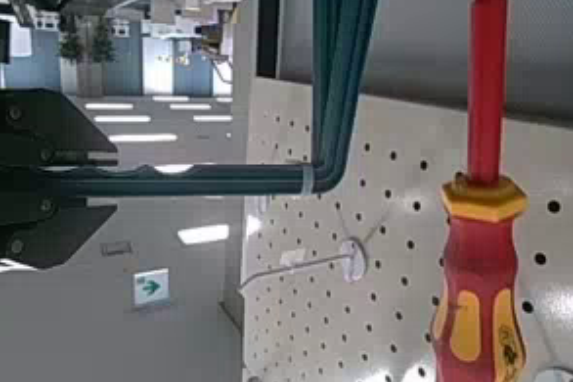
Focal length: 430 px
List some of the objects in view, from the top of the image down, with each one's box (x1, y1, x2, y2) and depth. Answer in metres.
ceiling light: [178, 223, 229, 245]; 3.448 m
metal pegboard hook: [239, 237, 368, 294]; 0.353 m
green exit sign: [133, 268, 170, 308]; 2.849 m

